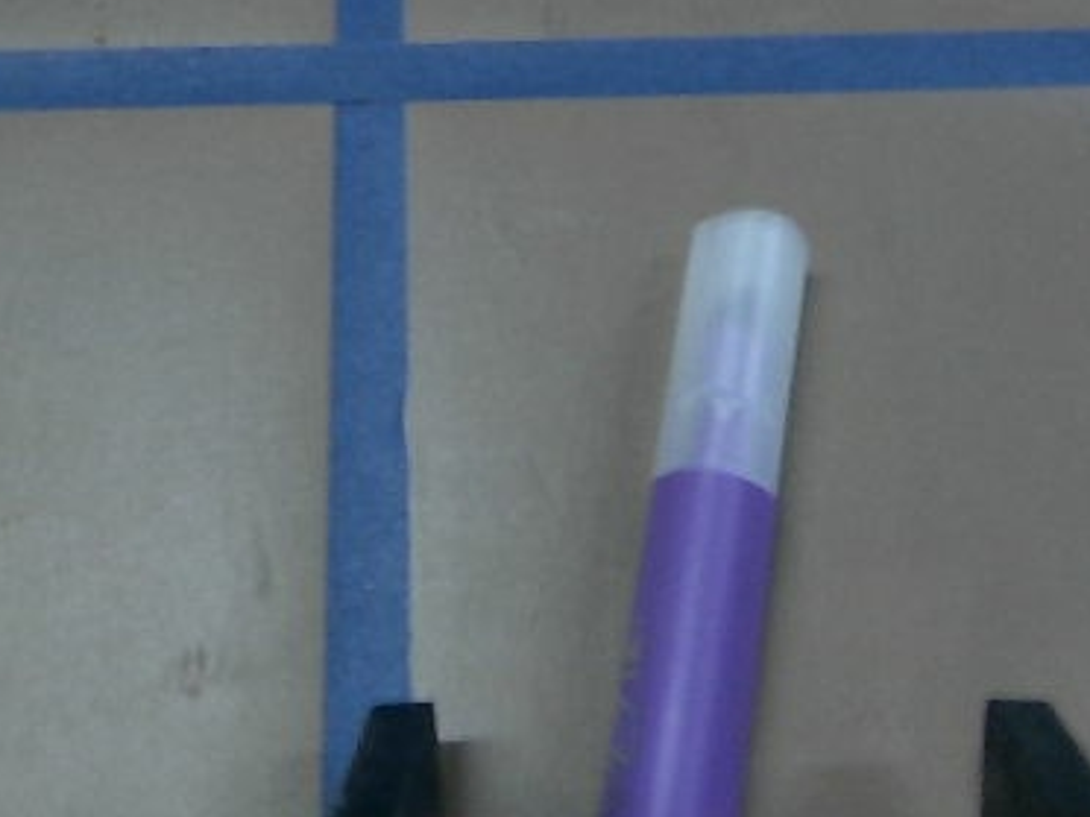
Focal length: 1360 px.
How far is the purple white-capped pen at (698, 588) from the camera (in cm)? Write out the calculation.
Actual span ≈ 1.5 cm
Edge pixels: (639, 579), (766, 600)
Apparent span = √((766 − 639)² + (600 − 579)²) = 129 px
Distance from the camera = focal length × actual span / apparent span = 1360 × 1.5 / 129 = 15.8 cm
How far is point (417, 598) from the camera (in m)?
0.166
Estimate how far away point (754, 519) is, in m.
0.163
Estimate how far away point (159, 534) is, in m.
0.168
